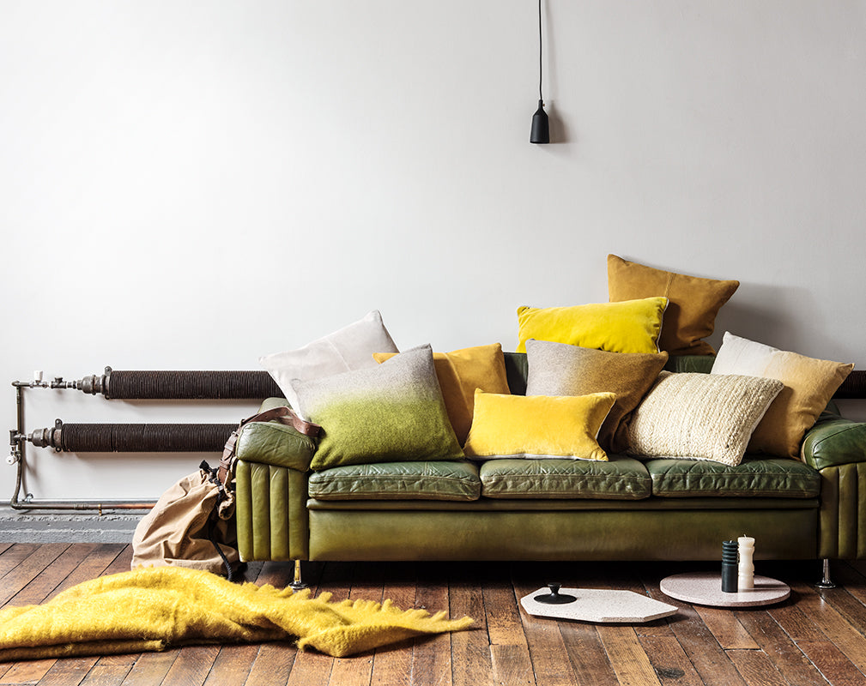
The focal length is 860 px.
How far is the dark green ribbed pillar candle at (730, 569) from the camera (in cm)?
300.8
